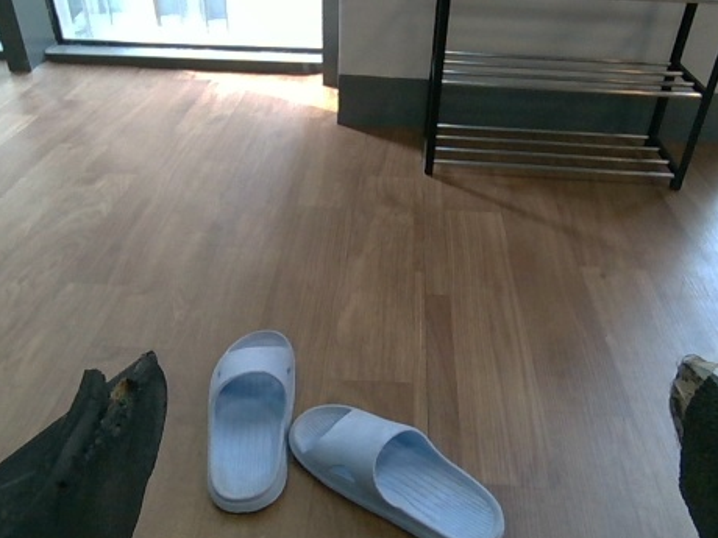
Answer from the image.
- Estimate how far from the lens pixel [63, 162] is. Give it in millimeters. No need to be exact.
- 1245 millimeters
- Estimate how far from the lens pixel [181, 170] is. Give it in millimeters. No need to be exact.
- 1212 millimeters
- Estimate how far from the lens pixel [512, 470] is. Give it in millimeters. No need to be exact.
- 680 millimeters
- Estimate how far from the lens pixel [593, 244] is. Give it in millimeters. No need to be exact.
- 1011 millimeters
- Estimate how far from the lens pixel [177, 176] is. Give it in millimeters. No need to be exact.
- 1194 millimeters
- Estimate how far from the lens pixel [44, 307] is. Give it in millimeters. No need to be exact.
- 871 millimeters
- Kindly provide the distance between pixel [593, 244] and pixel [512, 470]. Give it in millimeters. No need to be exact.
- 472 millimeters
